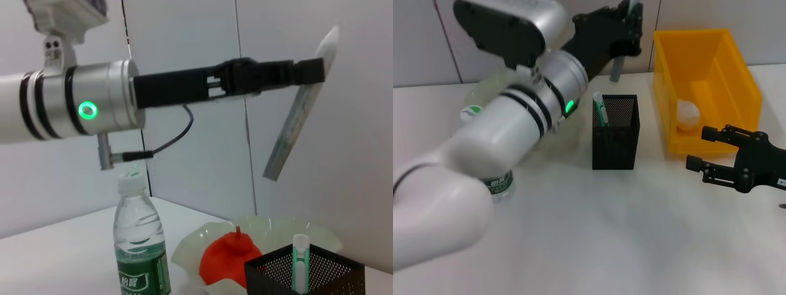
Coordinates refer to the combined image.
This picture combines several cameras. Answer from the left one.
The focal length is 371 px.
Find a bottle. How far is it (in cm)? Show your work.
Pixel: (139, 245)
Edge pixels: (114, 236), (163, 230)
Span in the image = sqrt((163 - 114)^2 + (236 - 230)^2) = 49 px
Real span: about 5.7 cm
Distance = focal length * real span / span in the image = 371 * 5.7 / 49 = 43.2 cm
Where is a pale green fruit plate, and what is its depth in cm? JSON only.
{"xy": [278, 225], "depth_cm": 58.2}
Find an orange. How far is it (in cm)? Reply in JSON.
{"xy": [228, 258], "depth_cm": 47.8}
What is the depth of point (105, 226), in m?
0.810
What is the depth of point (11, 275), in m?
0.621
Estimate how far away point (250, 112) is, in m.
0.650
